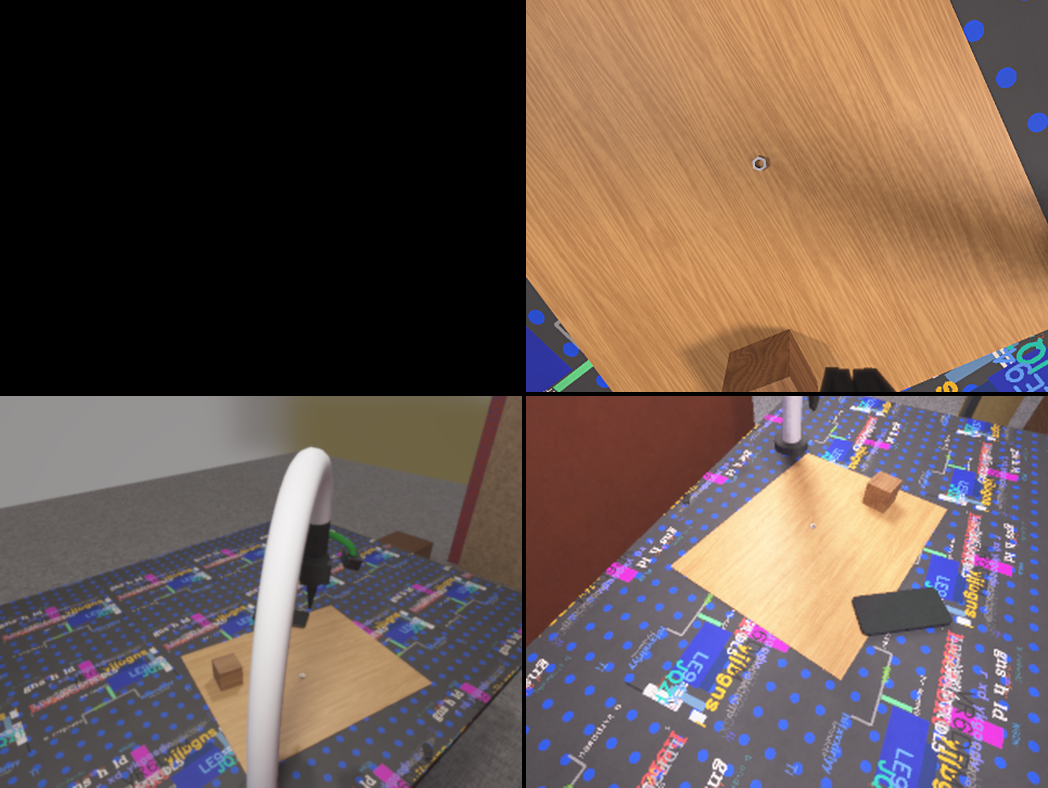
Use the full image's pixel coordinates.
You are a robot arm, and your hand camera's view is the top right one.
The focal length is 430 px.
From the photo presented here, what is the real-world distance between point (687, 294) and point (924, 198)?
0.196m

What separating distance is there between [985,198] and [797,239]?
0.140 metres

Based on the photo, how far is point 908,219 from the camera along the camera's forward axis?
32.2 cm

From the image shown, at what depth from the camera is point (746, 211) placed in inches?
12.62

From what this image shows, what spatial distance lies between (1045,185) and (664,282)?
0.293 m

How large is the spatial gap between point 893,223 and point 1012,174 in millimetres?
90

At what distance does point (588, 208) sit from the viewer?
0.320m

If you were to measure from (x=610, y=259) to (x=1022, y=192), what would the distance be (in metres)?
0.311

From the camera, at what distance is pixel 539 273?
337 mm

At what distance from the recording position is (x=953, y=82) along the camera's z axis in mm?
292

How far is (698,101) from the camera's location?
296mm

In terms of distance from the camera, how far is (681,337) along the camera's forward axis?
0.354 metres

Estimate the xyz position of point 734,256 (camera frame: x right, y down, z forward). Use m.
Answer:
(-0.041, 0.047, 0.332)

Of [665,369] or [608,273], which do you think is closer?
[608,273]

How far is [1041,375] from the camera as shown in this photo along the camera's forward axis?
0.365 m

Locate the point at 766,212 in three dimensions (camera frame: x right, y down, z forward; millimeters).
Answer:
(-16, 12, 321)

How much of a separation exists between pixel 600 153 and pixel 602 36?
82 millimetres

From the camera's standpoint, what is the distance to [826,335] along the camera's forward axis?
35.2cm

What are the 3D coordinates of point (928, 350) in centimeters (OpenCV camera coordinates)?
(11.2, 12.3, 35.6)
